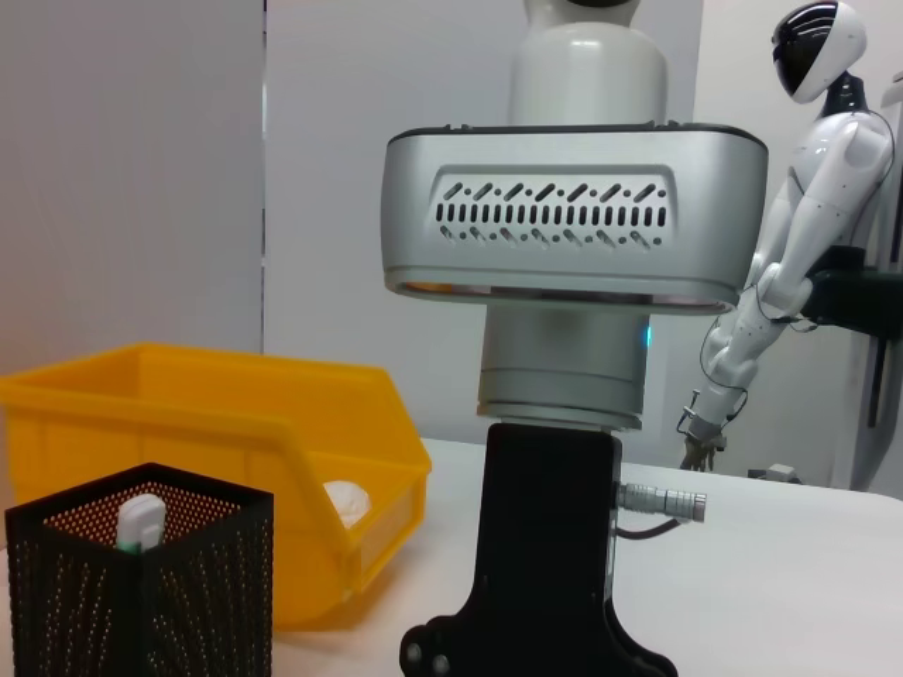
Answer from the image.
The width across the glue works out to 1.5 cm.
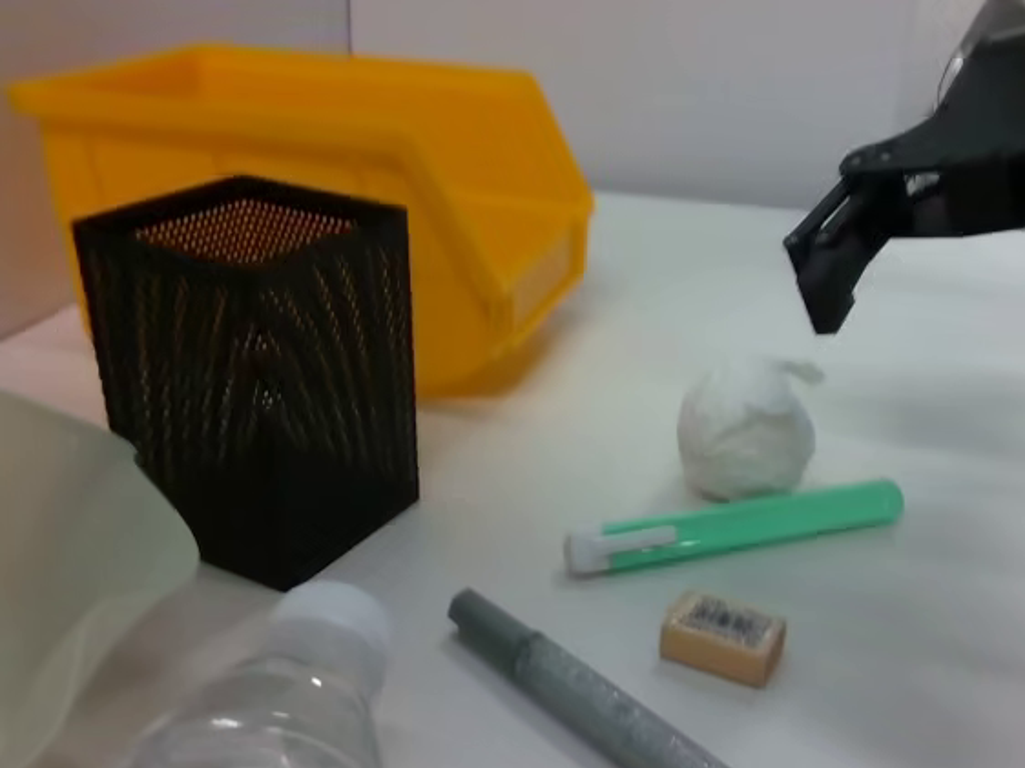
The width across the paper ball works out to 4.8 cm.
